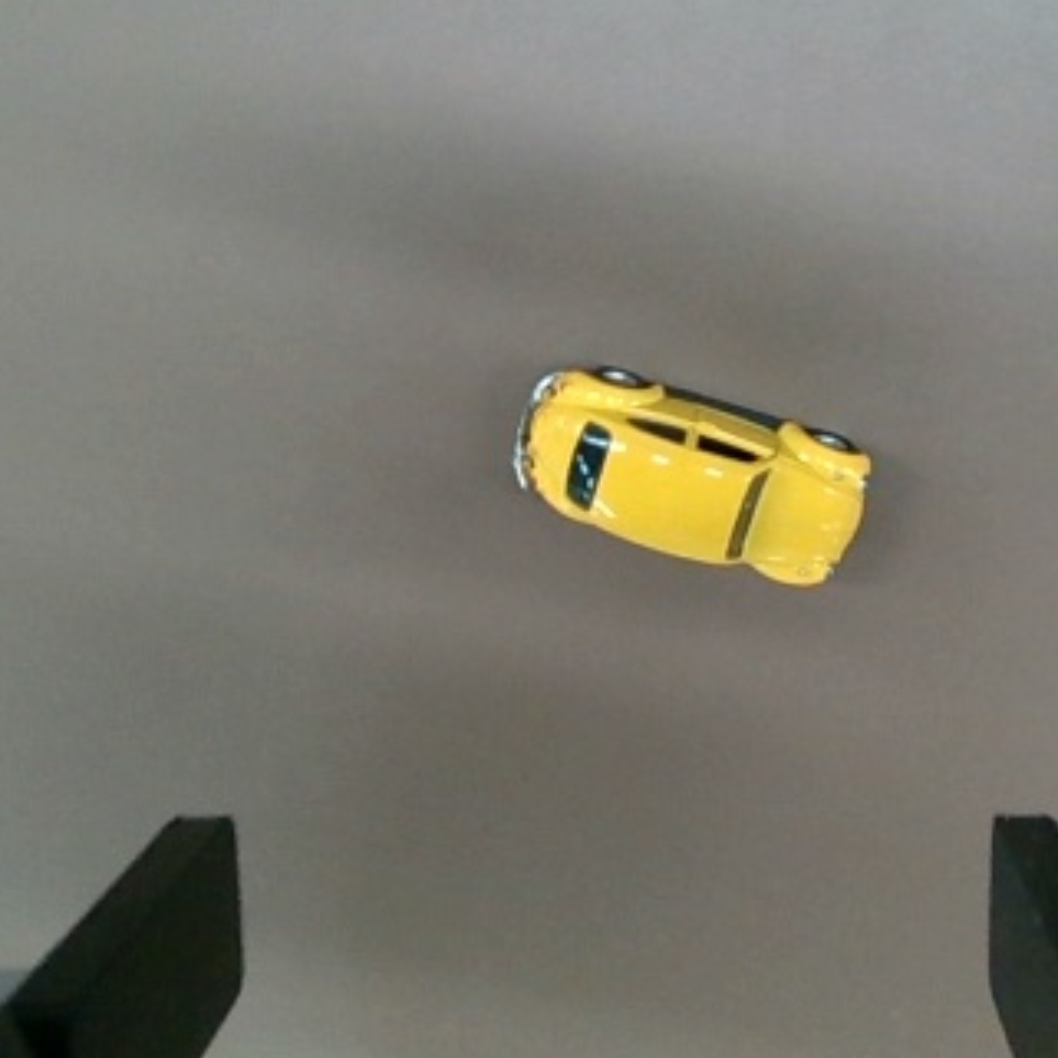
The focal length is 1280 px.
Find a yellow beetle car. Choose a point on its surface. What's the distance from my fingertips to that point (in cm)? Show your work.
Where the fingertips would meet: at (619, 843), depth ~ 16.4 cm
Yellow beetle car: at (693, 476), depth ~ 37.1 cm
Ahead = object depth - fingertip depth = 37.1 - 16.4 = 20.7 cm
Right of the fingertips ~ 0.9 cm
Down from the fingertips ~ -2.9 cm
Straight-line distance = sqrt(ahead**2 + right**2 + down**2) = sqrt(20.7**2 + 0.9**2 + (-2.9)**2) = 20.9 cm
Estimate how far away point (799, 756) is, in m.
0.439
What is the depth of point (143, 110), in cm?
38.2
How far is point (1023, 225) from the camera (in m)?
0.387
